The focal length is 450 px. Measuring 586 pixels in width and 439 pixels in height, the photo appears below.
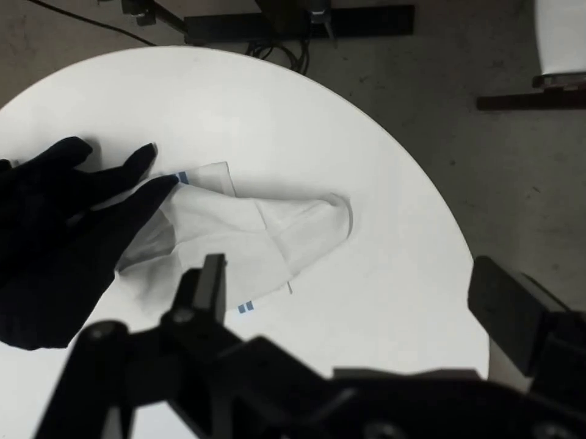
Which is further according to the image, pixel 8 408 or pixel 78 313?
pixel 8 408

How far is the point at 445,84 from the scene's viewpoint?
124.9 cm

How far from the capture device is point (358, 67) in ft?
4.158

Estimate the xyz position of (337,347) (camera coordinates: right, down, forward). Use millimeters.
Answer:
(66, 196, 688)

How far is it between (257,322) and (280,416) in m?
0.628

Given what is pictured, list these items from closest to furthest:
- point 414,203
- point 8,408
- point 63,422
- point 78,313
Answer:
1. point 63,422
2. point 78,313
3. point 414,203
4. point 8,408

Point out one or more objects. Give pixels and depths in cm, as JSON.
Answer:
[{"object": "black cloth", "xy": [11, 244], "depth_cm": 45.4}, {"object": "white cloth", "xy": [230, 244], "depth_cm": 63.9}]

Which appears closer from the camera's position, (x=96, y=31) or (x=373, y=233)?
(x=373, y=233)

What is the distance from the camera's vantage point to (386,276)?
0.653 meters

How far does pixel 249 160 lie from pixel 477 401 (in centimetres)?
57.2

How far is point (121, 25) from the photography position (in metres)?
1.361

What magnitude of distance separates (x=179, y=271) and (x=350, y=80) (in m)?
0.851

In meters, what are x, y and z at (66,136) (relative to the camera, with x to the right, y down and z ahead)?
(-0.344, -0.127, 0.660)

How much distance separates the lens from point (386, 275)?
2.142 ft

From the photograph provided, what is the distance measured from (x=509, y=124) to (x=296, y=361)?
132.7 cm

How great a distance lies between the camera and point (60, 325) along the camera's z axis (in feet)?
1.504

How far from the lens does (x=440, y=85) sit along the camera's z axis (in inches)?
49.26

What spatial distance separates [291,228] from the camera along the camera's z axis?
0.616 meters
